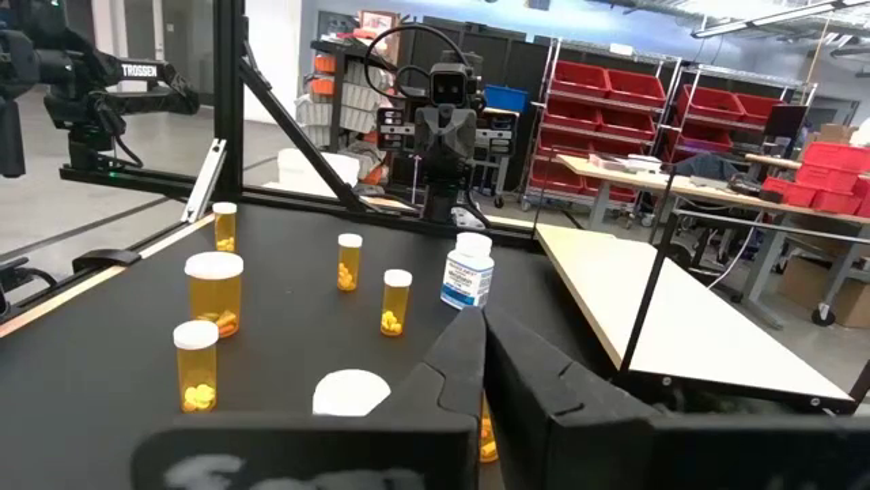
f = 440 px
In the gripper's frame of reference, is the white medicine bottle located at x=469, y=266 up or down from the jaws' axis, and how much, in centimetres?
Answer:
Down: 13.6 centimetres
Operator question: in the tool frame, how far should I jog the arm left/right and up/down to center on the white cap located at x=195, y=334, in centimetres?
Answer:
Left: 17.3 centimetres; down: 10.2 centimetres
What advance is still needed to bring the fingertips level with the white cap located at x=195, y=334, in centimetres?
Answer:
Approx. 15.8 centimetres
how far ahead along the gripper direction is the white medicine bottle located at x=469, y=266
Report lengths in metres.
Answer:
Approx. 0.353 metres
